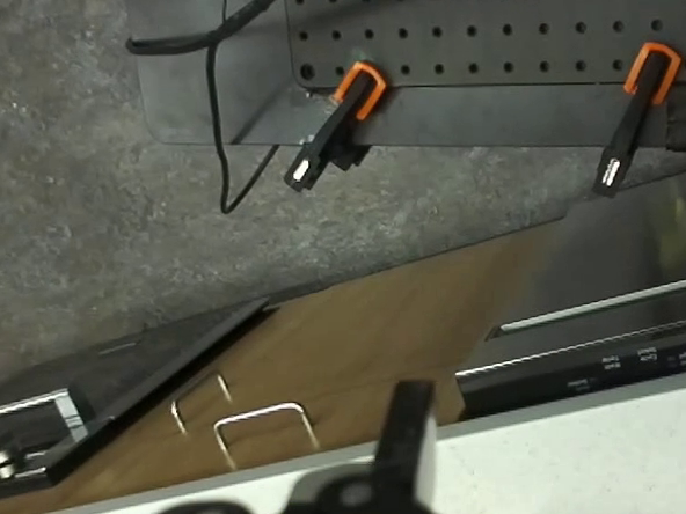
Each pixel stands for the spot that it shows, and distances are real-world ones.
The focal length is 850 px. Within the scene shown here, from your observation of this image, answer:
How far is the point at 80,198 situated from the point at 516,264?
1.028m

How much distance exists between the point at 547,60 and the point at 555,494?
330mm

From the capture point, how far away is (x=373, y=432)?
0.763 meters

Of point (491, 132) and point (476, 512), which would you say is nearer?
point (491, 132)

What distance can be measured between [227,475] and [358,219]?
884 mm

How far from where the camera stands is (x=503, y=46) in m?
0.592

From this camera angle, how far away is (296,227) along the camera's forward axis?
66.39 inches

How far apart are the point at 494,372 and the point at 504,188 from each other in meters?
0.835

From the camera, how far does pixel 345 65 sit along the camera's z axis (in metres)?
0.643

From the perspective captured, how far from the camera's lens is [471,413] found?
71.2 cm

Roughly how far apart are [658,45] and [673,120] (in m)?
0.054

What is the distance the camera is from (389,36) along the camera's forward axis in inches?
24.46

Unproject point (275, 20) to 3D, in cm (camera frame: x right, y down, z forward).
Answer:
(-4.7, -17.4, 65.6)

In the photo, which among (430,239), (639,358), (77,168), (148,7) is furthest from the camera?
(77,168)

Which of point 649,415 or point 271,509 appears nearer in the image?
point 649,415

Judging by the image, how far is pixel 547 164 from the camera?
1.447 metres

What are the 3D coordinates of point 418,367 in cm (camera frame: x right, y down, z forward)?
(8.1, 11.7, 89.9)

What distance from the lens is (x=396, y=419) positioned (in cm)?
13.9

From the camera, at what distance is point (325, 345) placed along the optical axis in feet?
3.821

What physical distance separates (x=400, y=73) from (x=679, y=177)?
0.721 metres

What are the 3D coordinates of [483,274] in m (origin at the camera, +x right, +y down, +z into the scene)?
(0.204, 0.025, 1.223)

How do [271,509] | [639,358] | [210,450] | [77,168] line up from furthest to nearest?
1. [77,168]
2. [210,450]
3. [271,509]
4. [639,358]

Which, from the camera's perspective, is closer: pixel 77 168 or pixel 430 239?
pixel 430 239
